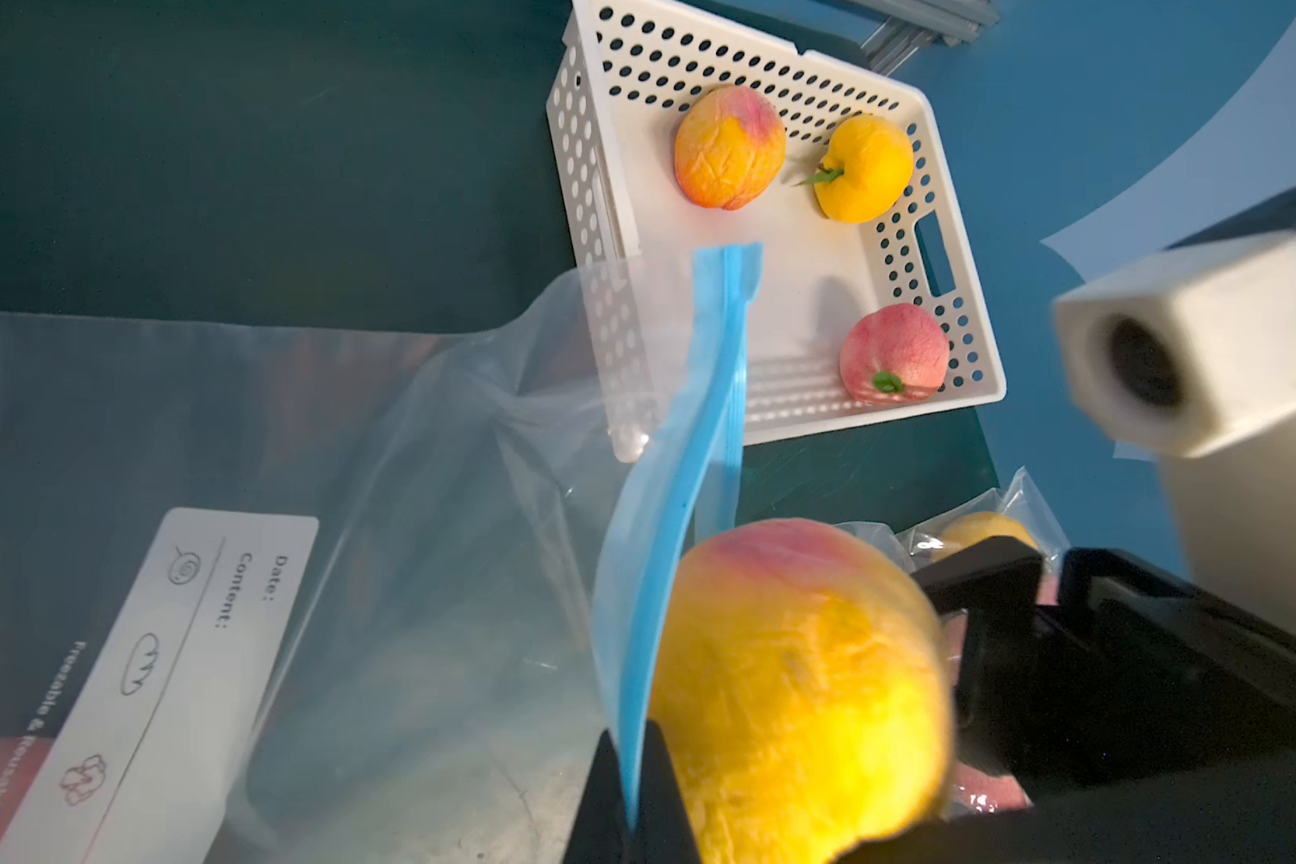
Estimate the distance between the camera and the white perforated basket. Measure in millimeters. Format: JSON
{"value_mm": 336}
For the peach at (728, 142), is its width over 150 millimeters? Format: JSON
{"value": false}
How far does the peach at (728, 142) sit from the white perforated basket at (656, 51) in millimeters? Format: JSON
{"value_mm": 70}
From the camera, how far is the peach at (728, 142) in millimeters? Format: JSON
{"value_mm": 345}
